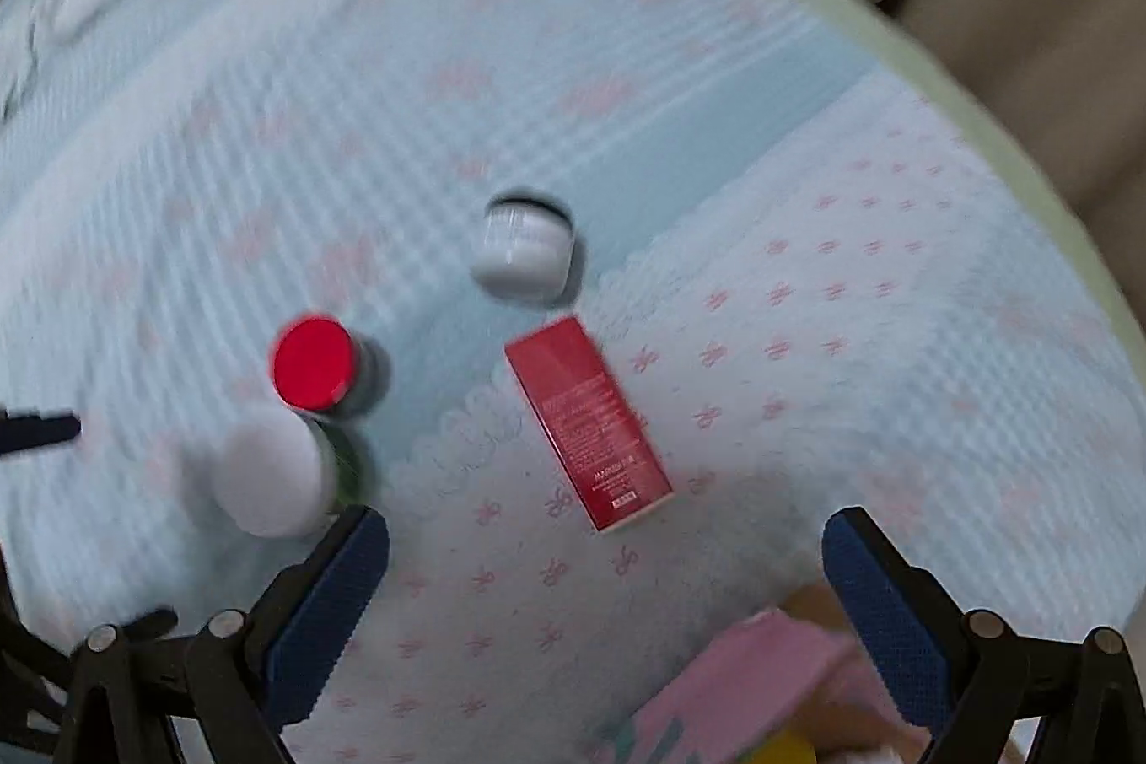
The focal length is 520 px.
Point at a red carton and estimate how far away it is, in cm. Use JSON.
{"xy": [593, 430], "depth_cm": 23.7}
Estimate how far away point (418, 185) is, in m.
0.303
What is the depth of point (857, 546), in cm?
9.0
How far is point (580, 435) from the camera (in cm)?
23.6
